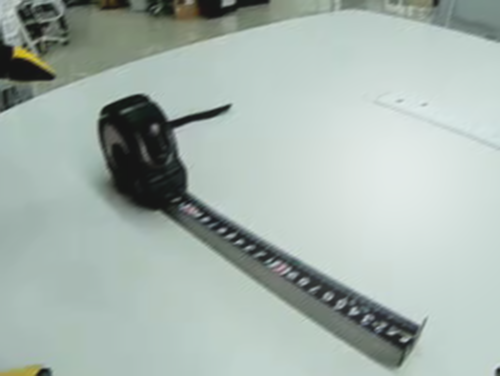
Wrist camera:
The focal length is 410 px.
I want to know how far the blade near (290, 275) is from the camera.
260 millimeters
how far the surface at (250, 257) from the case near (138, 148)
129 millimeters
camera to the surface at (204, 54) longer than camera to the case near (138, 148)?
Yes
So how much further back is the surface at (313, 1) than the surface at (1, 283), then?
4131 millimeters
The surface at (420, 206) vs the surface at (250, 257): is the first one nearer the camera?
No
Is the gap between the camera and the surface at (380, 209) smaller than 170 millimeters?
No
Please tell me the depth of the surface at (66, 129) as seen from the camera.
498 millimeters
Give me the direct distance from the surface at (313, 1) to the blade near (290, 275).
4778 millimeters
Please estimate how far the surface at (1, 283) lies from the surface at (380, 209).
320 millimeters
